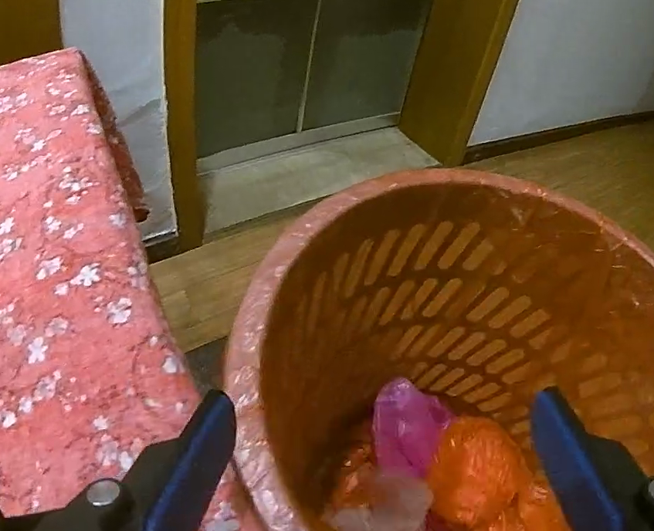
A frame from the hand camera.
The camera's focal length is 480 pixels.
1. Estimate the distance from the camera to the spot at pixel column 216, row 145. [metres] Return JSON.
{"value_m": 1.43}
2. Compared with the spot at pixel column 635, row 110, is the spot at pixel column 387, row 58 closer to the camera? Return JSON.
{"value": true}
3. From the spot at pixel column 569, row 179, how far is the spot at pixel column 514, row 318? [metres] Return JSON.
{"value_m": 1.68}
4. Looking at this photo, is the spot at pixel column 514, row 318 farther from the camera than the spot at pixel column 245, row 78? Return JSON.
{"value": false}
